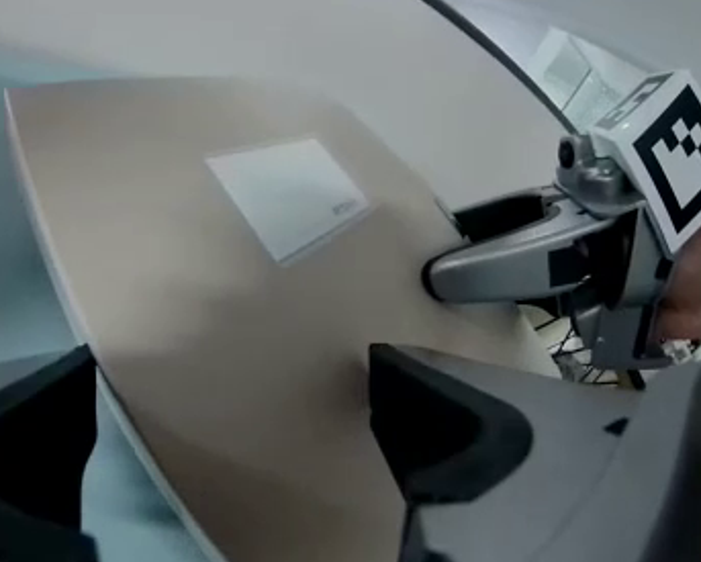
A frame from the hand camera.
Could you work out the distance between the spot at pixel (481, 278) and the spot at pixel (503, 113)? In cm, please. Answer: About 50.0 centimeters.
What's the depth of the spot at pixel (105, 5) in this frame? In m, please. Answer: About 0.177 meters.
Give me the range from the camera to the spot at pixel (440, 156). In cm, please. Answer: About 54.6 centimeters.
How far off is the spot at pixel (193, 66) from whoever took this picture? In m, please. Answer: About 0.284 meters.
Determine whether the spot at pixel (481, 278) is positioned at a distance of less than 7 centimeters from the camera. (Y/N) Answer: N.
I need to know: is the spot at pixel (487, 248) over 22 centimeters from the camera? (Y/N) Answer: N.
